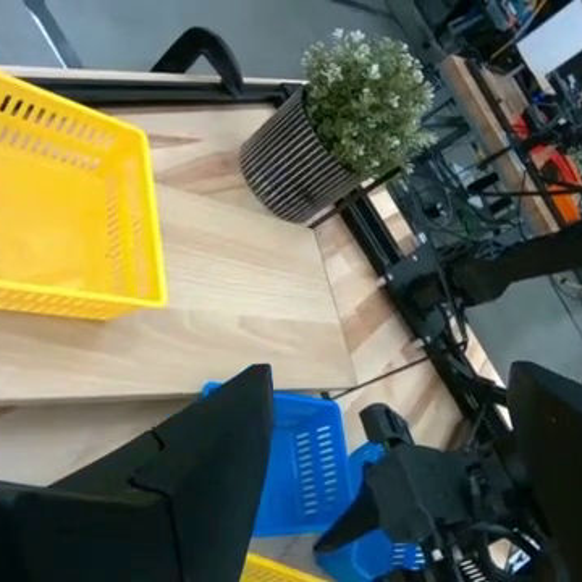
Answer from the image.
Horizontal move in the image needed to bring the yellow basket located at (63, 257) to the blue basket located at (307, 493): right.
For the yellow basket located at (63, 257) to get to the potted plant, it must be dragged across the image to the right.
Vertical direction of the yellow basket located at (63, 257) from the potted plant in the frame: down
